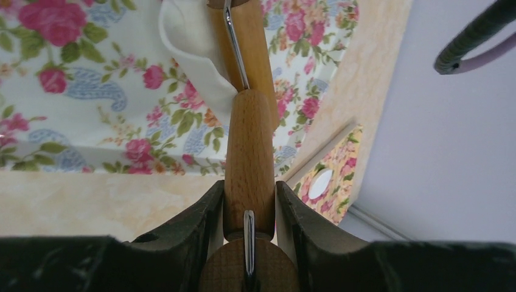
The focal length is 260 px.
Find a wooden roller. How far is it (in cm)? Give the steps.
Pixel: (249, 159)
Edges: (226, 165), (272, 164)
Size in the image = sqrt((272 - 226)^2 + (165 - 164)^2) = 46 px
Physical size: about 2.4 cm
Depth = focal length * physical size / size in the image = 260 * 2.4 / 46 = 13.6 cm
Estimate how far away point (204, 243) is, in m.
0.065
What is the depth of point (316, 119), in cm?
36.7
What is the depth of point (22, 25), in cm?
12.0
